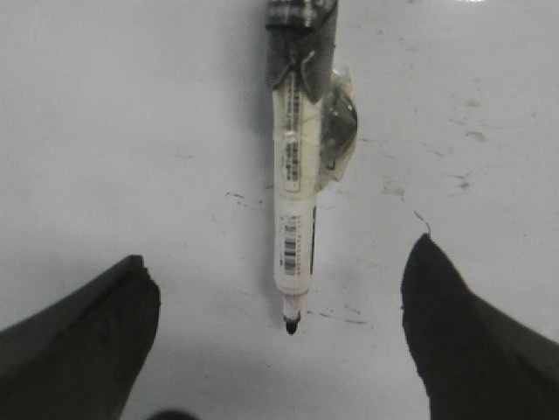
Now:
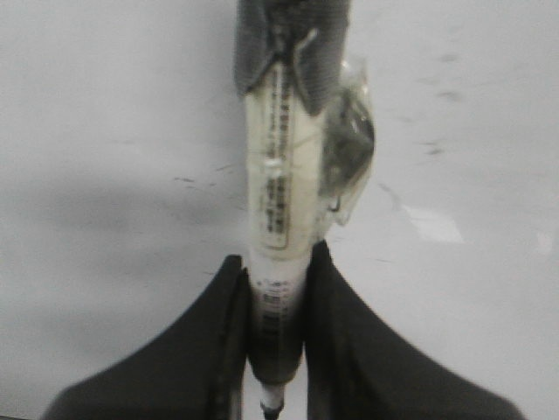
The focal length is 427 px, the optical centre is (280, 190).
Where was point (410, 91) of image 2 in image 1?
[441, 129]
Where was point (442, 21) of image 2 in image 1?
[470, 73]
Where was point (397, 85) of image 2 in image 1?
[431, 123]
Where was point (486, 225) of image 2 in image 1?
[507, 255]
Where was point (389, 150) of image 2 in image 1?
[421, 181]
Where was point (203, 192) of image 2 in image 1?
[252, 211]
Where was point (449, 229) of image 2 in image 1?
[473, 258]
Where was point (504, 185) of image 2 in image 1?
[522, 217]
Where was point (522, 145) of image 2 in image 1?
[538, 182]
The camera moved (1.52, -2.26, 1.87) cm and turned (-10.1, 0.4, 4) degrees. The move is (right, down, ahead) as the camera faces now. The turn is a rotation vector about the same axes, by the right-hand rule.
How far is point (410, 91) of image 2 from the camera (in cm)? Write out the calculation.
Match in image 1: (441, 129)
Lens distortion: small
Without the rotation = (441, 129) rotated by (10.1, -0.4, -4) degrees = (437, 38)
Shift in y = 38 - 91 = -53 px
Pixels from centre = 38 - 190 = -152 px
Depth = (focal length * move down - pixels from centre * move ahead) / shift = (427 * (-2.26) - (-152) * 1.87) / (-53) = (-965.02 - (-284.24)) / (-53) = -680.78 / (-53) = 12.8 cm
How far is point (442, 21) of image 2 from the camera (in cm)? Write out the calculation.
Match in image 1: (470, 73)
Lens distortion: small
Without the rotation = (470, 73) rotated by (10.1, -0.4, -4) degrees = (468, -27)
Shift in y = -27 - 21 = -48 px
Pixels from centre = -27 - 190 = -217 px
Depth = (focal length * move down - pixels from centre * move ahead) / shift = (427 * (-2.26) - (-217) * 1.87) / (-48) = (-965.02 - (-405.79)) / (-48) = -559.23 / (-48) = 11.7 cm
